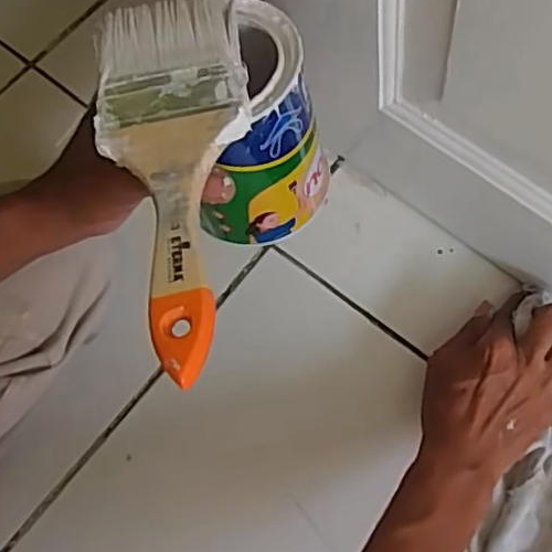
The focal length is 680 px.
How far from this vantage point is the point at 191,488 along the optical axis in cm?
56.7

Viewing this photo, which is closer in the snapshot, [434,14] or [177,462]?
[434,14]

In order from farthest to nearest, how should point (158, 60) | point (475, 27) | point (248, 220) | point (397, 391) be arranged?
1. point (397, 391)
2. point (248, 220)
3. point (158, 60)
4. point (475, 27)

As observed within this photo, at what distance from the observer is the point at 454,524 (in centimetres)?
43.2

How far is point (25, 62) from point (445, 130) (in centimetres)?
43.9

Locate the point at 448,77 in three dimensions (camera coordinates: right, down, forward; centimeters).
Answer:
(10.2, -11.7, 38.0)

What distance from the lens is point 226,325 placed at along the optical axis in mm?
590

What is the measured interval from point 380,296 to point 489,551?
20.8 centimetres

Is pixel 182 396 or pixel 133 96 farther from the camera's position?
pixel 182 396

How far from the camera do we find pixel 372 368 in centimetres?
56.3

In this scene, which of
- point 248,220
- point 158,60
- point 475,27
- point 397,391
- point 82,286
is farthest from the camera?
point 397,391

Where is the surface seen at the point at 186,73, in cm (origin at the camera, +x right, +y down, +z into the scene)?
(-4.4, -10.3, 34.7)

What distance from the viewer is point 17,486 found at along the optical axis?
0.564 meters

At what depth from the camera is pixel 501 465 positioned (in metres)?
0.469

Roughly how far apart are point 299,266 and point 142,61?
0.270 m

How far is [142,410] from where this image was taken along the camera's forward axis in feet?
1.904

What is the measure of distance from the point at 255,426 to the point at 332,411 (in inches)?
2.46

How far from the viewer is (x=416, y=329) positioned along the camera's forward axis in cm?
56.2

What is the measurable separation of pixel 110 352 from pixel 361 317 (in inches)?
7.90

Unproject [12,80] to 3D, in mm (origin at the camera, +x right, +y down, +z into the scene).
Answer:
(-244, -189, 682)

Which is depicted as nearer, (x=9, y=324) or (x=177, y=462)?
(x=9, y=324)

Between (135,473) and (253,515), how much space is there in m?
0.096

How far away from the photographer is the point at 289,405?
0.573 meters
